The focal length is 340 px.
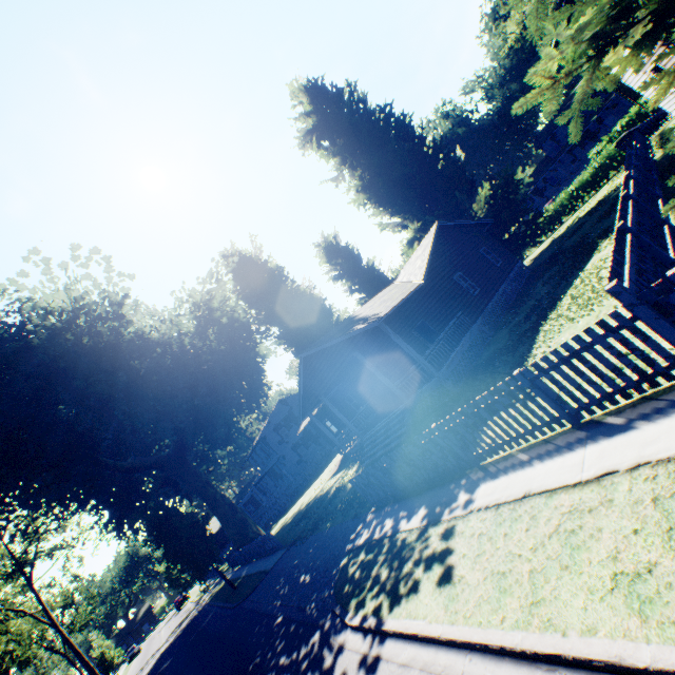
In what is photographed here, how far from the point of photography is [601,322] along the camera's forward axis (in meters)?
4.77

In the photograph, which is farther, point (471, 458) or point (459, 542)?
point (471, 458)

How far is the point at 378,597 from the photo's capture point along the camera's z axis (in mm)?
6527

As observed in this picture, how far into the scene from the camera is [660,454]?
12.6ft

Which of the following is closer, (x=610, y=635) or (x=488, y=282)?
(x=610, y=635)

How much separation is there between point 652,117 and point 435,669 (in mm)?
36238

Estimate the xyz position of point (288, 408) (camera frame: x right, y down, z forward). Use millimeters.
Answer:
(-6884, 9993, 47375)

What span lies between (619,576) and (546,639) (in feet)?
3.08

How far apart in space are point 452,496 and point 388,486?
3.17m

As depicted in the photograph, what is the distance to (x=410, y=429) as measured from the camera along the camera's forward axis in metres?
15.7

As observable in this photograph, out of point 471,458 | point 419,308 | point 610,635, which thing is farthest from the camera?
point 419,308

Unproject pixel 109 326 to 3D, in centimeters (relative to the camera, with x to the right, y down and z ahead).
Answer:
(-1857, -90, 2745)

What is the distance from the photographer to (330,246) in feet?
118

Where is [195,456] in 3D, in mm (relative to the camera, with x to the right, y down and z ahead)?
(-16103, 13469, 38312)

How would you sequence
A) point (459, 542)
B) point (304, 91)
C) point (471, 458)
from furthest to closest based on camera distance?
point (304, 91) → point (471, 458) → point (459, 542)

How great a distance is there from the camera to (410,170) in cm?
2694

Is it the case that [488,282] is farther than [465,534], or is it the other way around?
[488,282]

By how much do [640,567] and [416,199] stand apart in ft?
92.5

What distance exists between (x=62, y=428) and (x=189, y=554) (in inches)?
507

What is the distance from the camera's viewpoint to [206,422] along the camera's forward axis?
3042 cm

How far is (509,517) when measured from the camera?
5.15m

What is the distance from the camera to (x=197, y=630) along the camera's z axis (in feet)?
74.8

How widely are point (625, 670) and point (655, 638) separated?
0.36m
